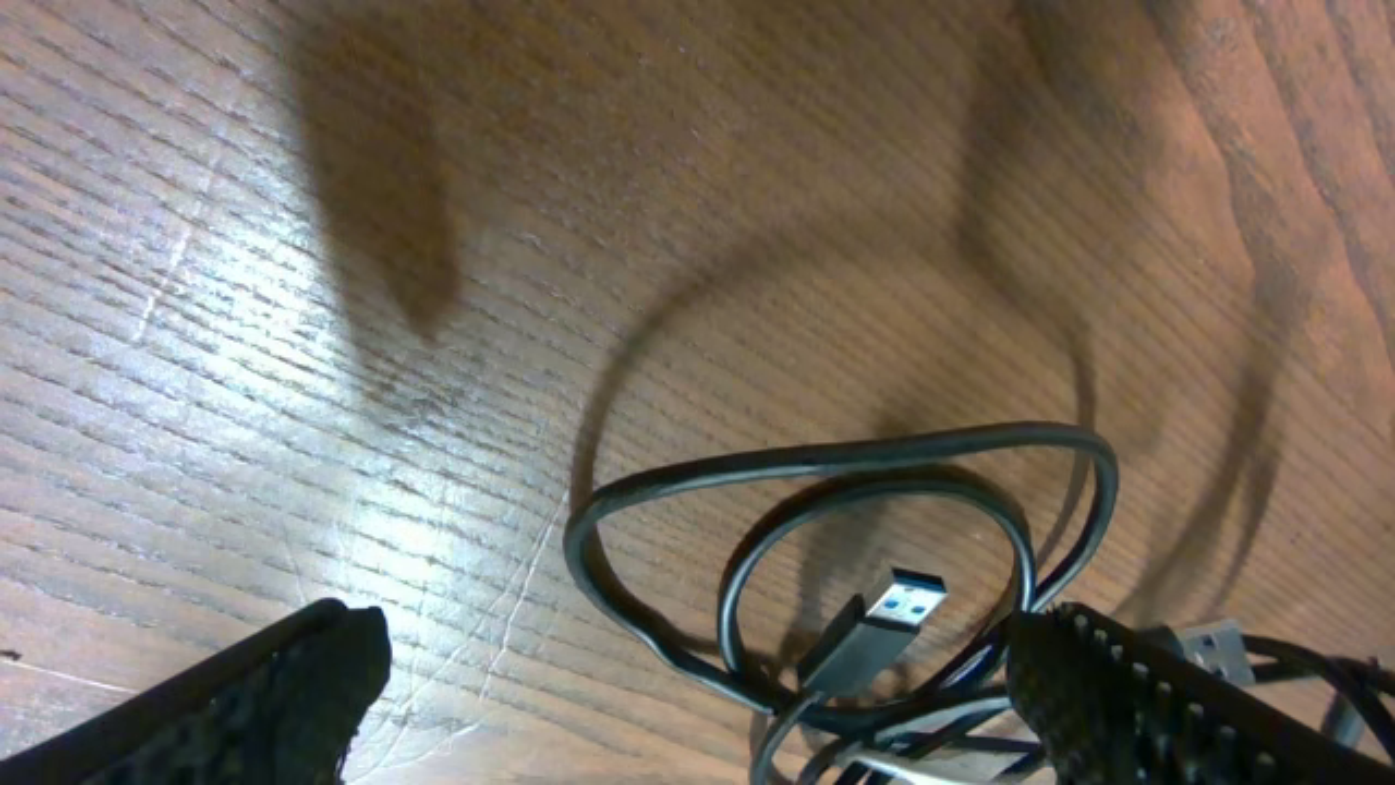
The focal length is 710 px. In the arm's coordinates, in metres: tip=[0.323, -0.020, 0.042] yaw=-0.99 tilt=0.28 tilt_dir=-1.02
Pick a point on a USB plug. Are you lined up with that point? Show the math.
USB plug: pixel (875, 629)
Where the gripper would land: (625, 444)
Gap right in the image ≈ 0.058 m
Gap up in the image ≈ -0.057 m
Image right, in the arm's axes = (cos(yaw), sin(yaw)) = (cos(-0.99), sin(-0.99)) = (0.549, -0.836)
Image up, in the arm's axes = (-sin(yaw), cos(yaw)) = (0.836, 0.549)
Move = gap right × image right + gap up × image up = 0.058 × (0.549, -0.836) + (-0.057) × (0.836, 0.549) = (-0.016, -0.080) m
New position = tip + move = (0.323, -0.020) + (-0.016, -0.080) = (0.307, -0.100) m
Distance to move = √((-0.016)² + (-0.080)²) = 0.082 m
Lined up (within 0.02 m)? 0.082 ≥ 0.02, so no
